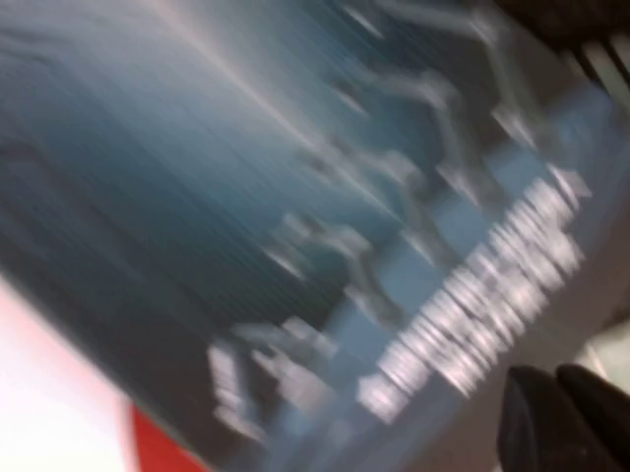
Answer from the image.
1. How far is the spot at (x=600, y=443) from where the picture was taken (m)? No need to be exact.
0.08
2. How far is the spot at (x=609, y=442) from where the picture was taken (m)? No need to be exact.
0.09
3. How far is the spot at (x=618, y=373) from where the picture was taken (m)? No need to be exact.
0.34
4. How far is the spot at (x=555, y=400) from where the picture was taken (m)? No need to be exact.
0.10
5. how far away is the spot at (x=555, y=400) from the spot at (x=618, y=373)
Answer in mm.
288
